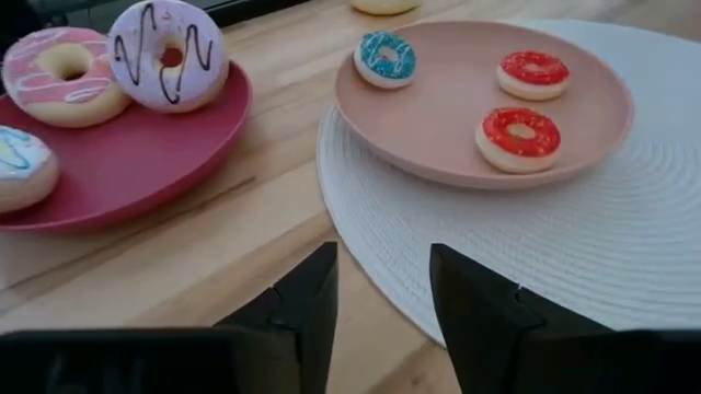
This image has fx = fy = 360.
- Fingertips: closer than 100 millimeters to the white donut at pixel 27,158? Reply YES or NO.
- NO
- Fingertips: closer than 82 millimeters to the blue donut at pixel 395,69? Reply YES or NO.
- NO
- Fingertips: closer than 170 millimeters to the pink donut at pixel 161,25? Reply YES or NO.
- NO
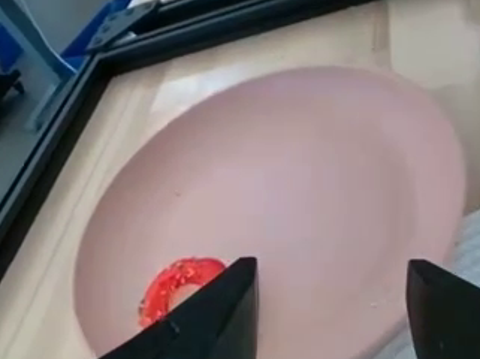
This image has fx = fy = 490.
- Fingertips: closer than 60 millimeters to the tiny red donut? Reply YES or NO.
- NO
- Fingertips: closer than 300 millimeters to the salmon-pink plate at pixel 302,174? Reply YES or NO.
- YES
